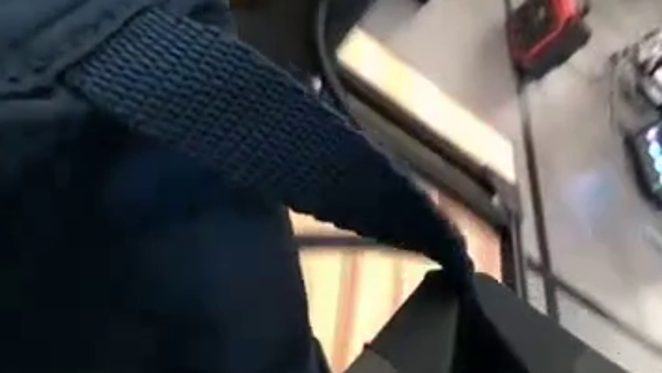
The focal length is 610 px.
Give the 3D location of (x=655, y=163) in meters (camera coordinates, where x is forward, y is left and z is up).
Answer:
(3.248, -1.838, 0.134)

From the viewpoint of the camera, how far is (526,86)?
118.00 inches

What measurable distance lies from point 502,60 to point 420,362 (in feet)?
10.293

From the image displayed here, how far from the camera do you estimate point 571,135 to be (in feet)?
9.874

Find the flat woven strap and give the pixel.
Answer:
(405,243)

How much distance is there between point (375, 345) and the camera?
0.075 meters

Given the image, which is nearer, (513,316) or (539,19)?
(513,316)

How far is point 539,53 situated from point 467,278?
9.952 feet

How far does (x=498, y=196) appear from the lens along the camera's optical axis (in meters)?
0.711

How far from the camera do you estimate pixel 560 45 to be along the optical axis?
2.845m

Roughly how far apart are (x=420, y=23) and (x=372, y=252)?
2340mm

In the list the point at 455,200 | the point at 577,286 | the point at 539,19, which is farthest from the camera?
the point at 539,19

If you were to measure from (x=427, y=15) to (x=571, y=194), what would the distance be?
105.4 centimetres

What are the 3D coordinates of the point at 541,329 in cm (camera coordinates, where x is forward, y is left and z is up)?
(7.8, -2.8, -1.9)

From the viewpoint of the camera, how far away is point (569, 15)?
2.766 m

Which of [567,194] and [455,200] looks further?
[567,194]

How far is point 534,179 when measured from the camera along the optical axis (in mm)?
2521

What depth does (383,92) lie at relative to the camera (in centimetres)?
68.3
